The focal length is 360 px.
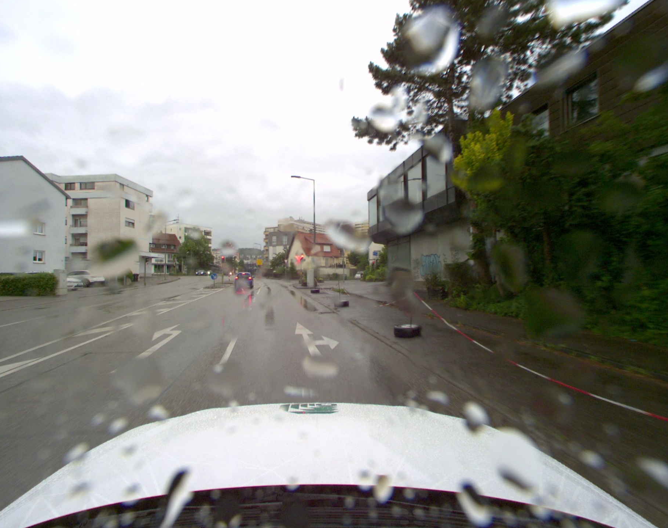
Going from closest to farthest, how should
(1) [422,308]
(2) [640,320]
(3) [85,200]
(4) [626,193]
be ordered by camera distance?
1. (2) [640,320]
2. (4) [626,193]
3. (1) [422,308]
4. (3) [85,200]

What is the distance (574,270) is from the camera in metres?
8.25

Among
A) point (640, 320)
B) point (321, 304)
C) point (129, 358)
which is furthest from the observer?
point (321, 304)

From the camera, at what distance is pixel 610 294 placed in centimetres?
846

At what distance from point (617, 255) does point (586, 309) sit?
1.35 m

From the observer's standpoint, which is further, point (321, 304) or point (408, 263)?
point (408, 263)

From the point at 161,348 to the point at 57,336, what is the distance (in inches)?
137

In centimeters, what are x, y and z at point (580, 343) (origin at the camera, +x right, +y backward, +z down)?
(402, -623, 130)

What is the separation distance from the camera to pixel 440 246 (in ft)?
64.3

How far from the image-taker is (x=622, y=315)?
7.53 meters

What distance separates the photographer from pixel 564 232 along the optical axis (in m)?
11.3

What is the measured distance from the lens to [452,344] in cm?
691

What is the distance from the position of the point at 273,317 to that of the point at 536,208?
743 centimetres

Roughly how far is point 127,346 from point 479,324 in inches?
309

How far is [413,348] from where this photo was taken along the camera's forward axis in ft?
21.7

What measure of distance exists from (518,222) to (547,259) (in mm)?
2162

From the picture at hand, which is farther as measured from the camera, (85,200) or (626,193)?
(85,200)

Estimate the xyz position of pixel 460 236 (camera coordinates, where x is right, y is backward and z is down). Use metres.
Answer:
(5.97, -17.65, -1.29)

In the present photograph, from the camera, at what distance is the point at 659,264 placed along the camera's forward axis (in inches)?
348

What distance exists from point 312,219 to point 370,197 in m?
5.52

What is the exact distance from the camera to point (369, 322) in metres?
9.91

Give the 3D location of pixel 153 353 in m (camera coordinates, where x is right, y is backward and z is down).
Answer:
(-3.37, -6.33, 1.64)

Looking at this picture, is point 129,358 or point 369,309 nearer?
point 129,358
